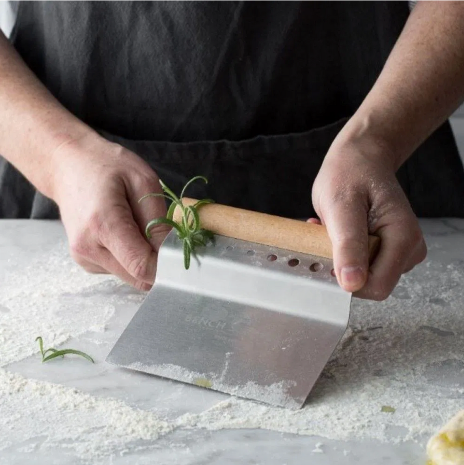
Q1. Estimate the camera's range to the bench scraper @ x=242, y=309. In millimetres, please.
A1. 888

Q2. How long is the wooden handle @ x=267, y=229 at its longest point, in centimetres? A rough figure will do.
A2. 15

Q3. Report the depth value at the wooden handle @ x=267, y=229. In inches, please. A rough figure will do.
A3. 35

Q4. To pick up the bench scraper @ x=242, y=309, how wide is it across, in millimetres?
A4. 147

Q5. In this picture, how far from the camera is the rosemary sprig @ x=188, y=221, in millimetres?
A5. 915

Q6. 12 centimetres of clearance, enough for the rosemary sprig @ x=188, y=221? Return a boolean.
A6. true

